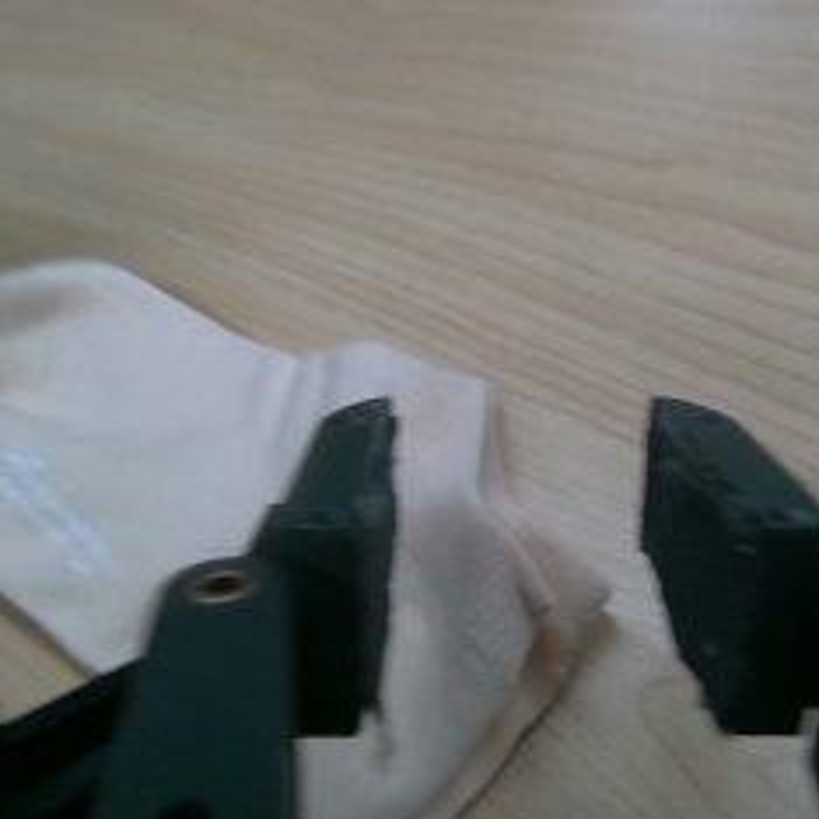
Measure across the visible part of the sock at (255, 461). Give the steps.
Actual span ≈ 8.9 cm
Edges: (98, 667), (343, 347)
Apparent span = sqrt((343 - 98)^2 + (667 - 347)^2) = 403 px
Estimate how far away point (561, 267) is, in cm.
19.4
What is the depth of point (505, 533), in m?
0.139
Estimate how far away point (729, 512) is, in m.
0.071
